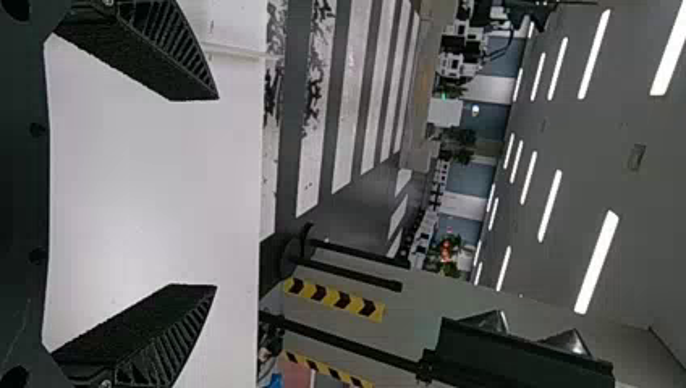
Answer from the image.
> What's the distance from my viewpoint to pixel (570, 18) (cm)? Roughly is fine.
About 710 centimeters.
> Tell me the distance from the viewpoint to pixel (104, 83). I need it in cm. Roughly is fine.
About 35 centimeters.
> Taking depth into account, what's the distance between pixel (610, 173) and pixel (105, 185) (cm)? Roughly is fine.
About 468 centimeters.
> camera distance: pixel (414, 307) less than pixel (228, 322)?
No.
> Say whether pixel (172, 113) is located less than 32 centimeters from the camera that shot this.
No.
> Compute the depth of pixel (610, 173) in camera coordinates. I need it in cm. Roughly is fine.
About 381 centimeters.
